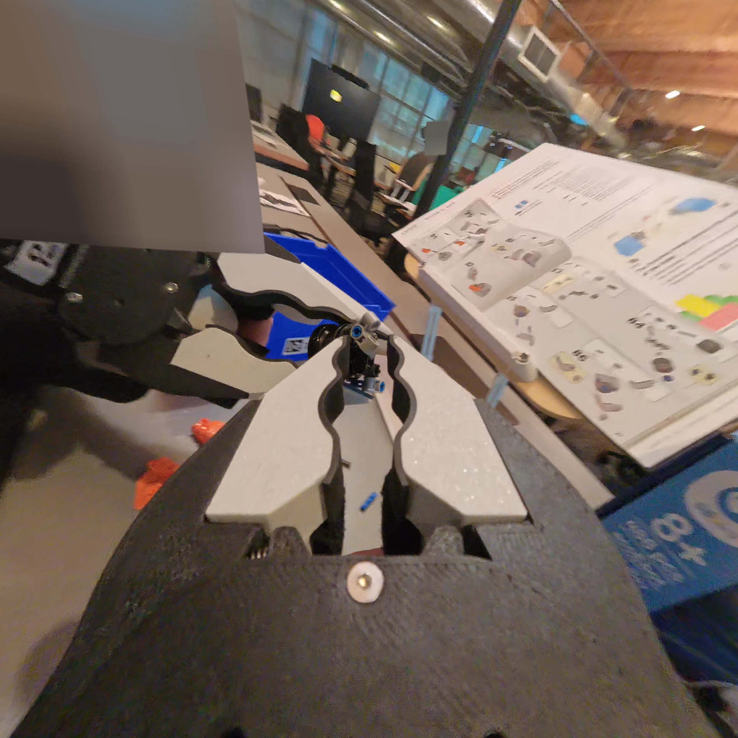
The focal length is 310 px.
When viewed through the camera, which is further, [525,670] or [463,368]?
[463,368]

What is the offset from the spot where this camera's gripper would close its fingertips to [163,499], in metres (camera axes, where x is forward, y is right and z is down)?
(-0.087, -0.044, 0.043)

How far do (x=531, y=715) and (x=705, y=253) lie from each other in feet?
1.396

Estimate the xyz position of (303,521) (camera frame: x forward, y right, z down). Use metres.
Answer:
(0.069, -0.015, 0.034)

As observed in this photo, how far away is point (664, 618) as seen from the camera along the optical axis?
216 millimetres

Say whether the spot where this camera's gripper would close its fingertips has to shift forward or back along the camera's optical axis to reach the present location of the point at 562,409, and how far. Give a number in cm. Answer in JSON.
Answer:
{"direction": "forward", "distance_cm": 12.0}

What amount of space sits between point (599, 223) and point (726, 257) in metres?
0.118

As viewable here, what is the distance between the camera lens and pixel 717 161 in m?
4.561

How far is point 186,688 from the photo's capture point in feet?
0.129

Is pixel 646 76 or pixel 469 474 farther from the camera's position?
pixel 646 76

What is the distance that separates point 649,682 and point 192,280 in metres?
0.197

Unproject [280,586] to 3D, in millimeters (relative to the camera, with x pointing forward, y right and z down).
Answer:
(49, -14, 34)

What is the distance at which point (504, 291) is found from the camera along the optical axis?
13.87 inches

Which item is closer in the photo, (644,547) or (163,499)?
(163,499)

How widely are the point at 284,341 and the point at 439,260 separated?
0.779 ft

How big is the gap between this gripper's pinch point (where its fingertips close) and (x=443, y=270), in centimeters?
29.7

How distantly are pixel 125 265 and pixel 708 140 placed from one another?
303.46 inches

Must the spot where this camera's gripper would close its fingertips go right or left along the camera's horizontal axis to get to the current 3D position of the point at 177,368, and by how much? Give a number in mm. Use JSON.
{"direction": "left", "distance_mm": 95}

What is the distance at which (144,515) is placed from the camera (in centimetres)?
6.2

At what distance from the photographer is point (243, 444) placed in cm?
7.8

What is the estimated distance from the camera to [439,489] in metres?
0.068

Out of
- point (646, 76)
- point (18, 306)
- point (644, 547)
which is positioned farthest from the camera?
point (646, 76)

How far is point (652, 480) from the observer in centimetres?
22.2

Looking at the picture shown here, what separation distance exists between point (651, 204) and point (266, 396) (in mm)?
474

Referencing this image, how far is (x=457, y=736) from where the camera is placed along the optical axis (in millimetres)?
36

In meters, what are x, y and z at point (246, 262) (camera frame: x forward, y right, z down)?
(0.164, -0.065, -0.056)

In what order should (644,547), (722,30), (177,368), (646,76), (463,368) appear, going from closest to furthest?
(177,368)
(644,547)
(463,368)
(722,30)
(646,76)
